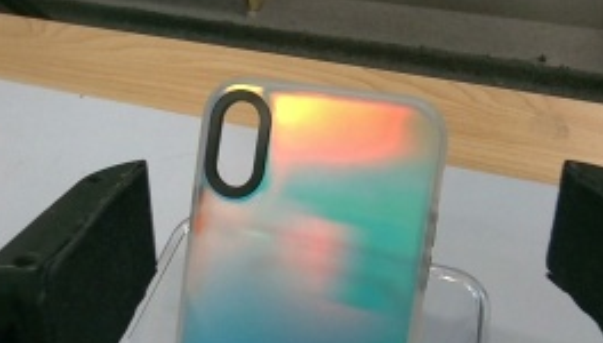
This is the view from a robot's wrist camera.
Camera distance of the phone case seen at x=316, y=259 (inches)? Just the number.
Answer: 5.7
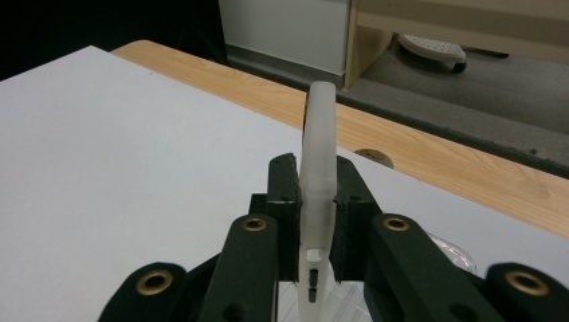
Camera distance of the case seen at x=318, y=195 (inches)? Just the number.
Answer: 2.7
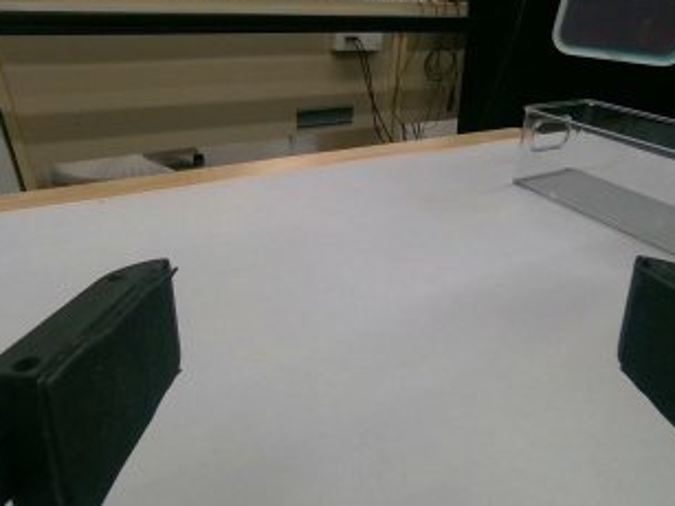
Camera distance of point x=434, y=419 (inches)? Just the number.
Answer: 8.2
